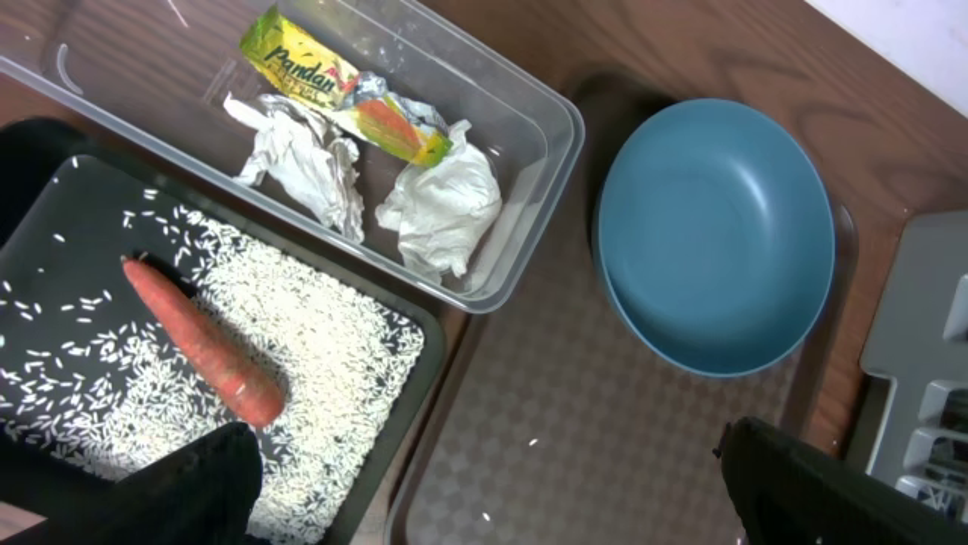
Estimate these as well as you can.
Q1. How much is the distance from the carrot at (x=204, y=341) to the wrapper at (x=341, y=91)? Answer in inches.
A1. 6.9 in

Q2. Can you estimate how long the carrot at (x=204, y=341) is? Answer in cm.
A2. 12.8 cm

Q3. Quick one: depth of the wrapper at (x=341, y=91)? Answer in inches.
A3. 12.4 in

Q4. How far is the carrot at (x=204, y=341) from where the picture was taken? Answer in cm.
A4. 29.1 cm

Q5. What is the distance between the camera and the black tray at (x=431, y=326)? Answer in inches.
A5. 13.6 in

